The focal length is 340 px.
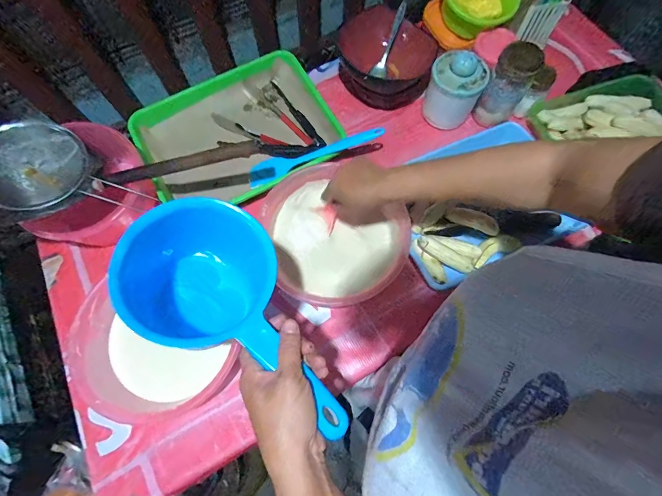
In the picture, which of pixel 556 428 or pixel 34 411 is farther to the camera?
pixel 34 411

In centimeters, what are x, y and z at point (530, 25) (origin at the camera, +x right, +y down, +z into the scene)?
(39.9, -44.5, 67.2)

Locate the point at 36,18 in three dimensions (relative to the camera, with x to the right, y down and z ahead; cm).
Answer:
(-77.6, -60.5, 88.7)

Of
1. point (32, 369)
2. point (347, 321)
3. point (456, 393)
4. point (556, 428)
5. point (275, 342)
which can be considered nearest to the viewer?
point (556, 428)

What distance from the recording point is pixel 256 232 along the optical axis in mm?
346

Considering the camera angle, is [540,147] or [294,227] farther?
[294,227]

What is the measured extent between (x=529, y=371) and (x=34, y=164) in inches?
28.53

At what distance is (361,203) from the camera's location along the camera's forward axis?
1.545ft

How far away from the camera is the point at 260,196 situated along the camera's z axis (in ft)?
2.089

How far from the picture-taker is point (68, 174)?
0.552 meters

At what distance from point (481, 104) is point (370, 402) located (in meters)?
0.566

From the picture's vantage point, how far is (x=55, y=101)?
98.6 cm

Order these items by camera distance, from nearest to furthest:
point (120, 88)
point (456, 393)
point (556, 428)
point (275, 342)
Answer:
1. point (556, 428)
2. point (456, 393)
3. point (275, 342)
4. point (120, 88)

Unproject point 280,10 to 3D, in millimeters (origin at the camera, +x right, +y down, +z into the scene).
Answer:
(-169, -798, 1132)

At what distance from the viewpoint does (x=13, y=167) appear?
21.06 inches

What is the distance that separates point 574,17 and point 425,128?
387 mm

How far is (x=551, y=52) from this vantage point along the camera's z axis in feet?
2.400

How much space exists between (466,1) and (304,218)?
1.771 feet

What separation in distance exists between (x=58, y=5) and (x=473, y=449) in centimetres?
131.3

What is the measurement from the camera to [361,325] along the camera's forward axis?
553mm

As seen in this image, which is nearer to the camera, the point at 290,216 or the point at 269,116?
the point at 290,216

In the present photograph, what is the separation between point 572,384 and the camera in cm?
17.2

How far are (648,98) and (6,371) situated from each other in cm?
123.4
